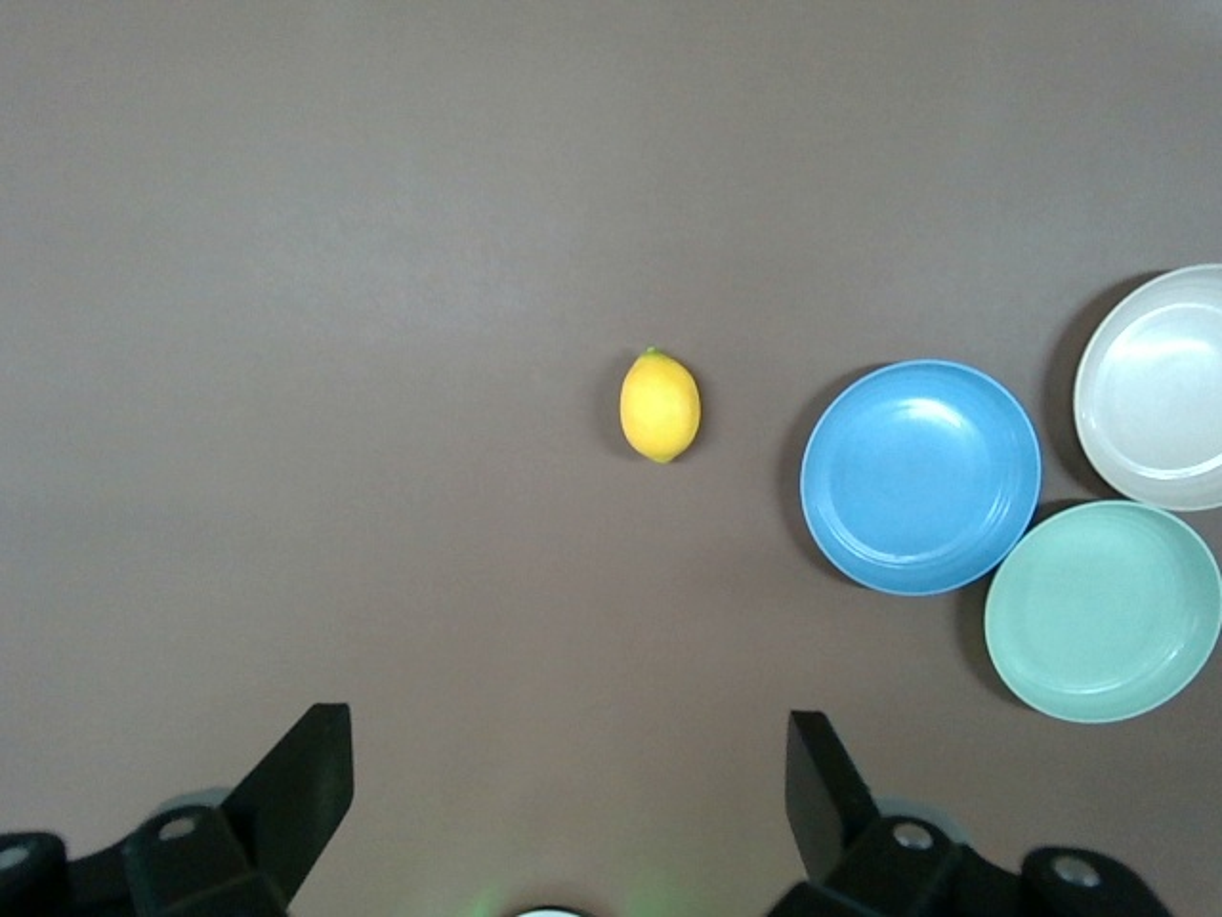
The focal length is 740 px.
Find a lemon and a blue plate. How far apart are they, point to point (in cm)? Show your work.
Lemon: pixel (659, 396), depth ≈ 57.6 cm
Blue plate: pixel (923, 457), depth ≈ 62.5 cm
Gap in the image plane ≈ 23.1 cm
Depth gap = 62.5 - 57.6 = 4.9 cm
Distance = √(gap in the image plane² + depth gap²) = √(23.1² + 4.9²) = 23.6 cm
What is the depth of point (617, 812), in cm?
68.7
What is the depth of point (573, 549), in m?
0.654
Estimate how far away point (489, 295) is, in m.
0.624
